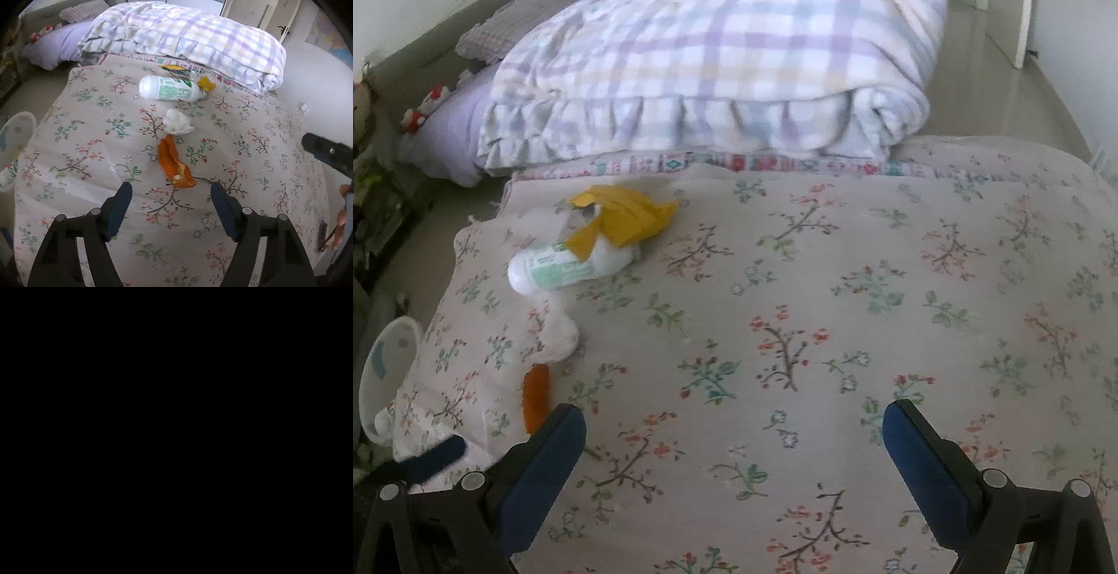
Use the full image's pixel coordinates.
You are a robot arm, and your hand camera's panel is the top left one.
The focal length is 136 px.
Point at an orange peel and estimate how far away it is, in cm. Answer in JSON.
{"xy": [174, 161], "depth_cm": 15.3}
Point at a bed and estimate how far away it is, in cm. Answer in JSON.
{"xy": [253, 124], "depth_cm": 25.2}
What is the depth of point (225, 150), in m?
0.196
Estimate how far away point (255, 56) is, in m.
0.233
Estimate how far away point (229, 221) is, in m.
0.071
